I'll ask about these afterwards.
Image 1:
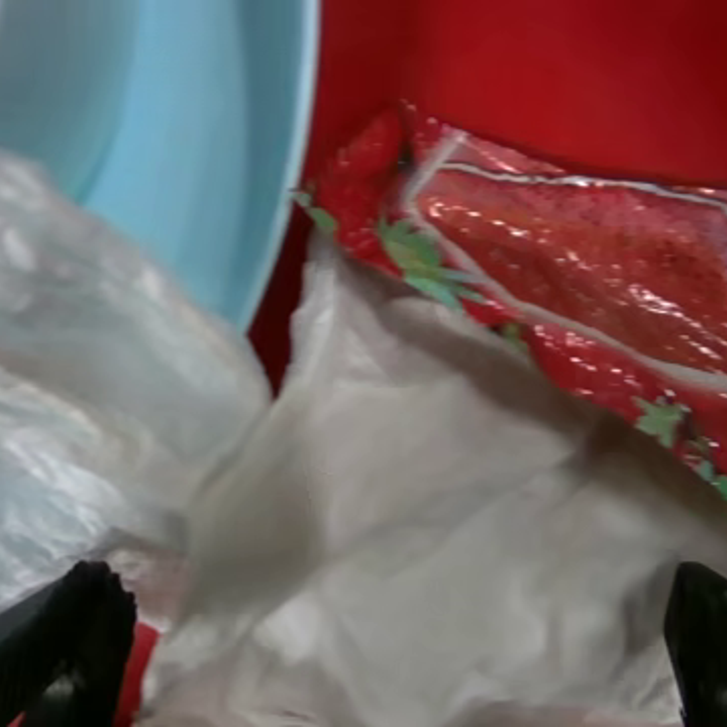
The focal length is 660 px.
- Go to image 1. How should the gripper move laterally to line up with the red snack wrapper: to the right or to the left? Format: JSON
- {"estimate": "right"}
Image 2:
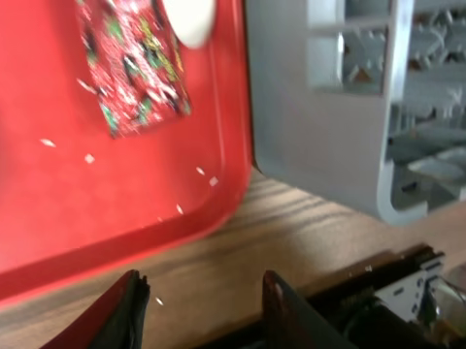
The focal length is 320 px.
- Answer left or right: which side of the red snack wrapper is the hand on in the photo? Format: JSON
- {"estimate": "right"}
